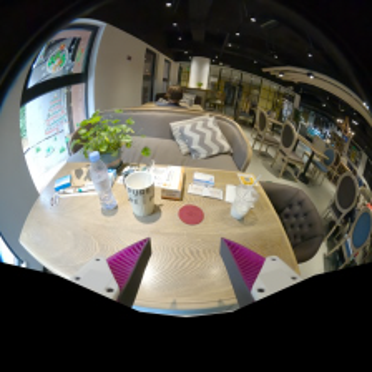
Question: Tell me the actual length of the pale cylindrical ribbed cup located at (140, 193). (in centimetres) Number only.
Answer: 14.9

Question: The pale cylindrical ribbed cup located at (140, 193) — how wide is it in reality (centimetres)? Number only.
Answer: 7.6

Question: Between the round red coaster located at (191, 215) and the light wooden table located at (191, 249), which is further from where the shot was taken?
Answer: round red coaster

